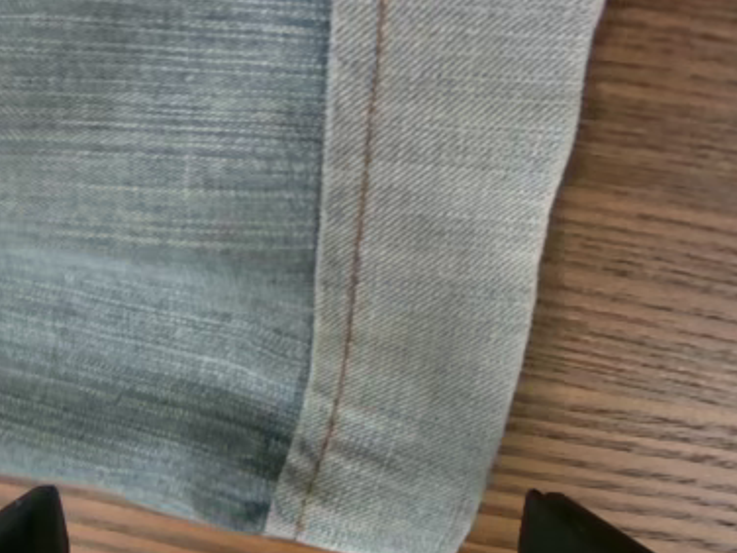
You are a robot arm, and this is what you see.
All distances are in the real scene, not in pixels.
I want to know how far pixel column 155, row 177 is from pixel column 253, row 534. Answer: Approximately 8.1 cm
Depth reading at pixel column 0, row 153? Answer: Approximately 10.6 cm
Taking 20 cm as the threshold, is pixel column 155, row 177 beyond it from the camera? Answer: Nope
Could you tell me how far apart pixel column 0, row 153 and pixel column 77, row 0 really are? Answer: Approximately 3.1 cm
